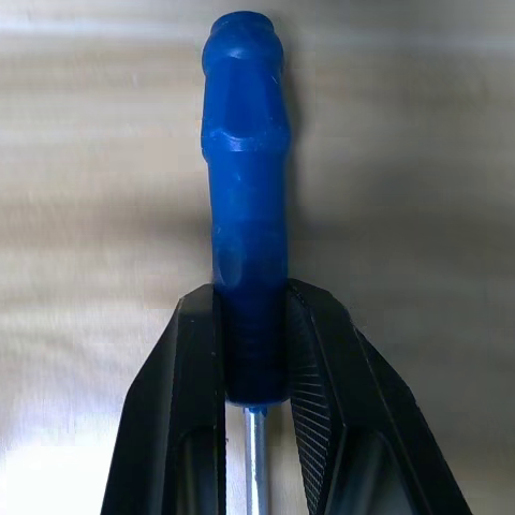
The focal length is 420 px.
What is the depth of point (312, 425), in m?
0.070
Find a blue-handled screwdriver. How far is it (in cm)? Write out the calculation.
Pixel: (245, 192)
Opposite edges: (214, 263), (287, 263)
Apparent size = 287 - 214 = 73 px
Physical size ≈ 1.6 cm
Depth = focal length × physical size / apparent size = 420 × 1.6 / 73 = 9.2 cm
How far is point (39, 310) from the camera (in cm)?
11.4
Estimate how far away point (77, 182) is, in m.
0.118
